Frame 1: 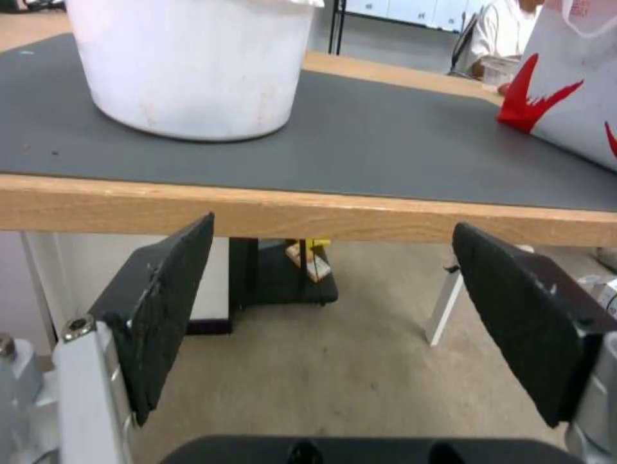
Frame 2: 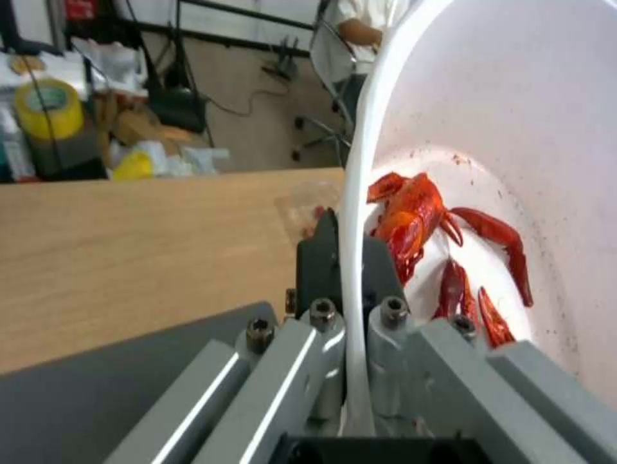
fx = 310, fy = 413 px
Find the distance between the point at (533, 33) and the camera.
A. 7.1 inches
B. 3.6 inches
A.
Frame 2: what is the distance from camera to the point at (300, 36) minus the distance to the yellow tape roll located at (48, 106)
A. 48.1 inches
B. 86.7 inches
B.
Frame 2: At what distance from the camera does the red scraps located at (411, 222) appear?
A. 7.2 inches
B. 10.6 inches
A.
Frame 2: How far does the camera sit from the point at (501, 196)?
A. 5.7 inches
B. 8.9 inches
B.
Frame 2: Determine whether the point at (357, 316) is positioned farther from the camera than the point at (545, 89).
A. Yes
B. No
B.
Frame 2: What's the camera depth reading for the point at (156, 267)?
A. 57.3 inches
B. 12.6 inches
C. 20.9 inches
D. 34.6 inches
C.
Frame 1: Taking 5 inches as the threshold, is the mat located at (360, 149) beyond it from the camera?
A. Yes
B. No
A.
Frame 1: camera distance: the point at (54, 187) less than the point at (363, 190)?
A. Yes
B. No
A.
